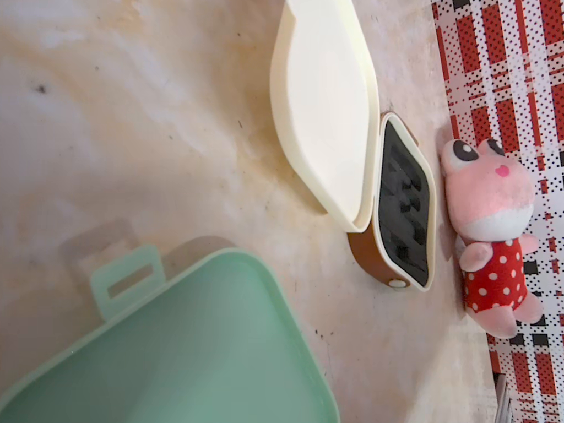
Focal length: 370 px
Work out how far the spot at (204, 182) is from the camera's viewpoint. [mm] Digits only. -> 148
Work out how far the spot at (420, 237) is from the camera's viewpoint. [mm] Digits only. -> 286
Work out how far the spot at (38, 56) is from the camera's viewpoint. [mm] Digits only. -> 114
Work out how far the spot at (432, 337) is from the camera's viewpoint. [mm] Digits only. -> 313
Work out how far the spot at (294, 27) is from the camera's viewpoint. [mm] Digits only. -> 137
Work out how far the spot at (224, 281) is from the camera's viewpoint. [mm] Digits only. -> 147
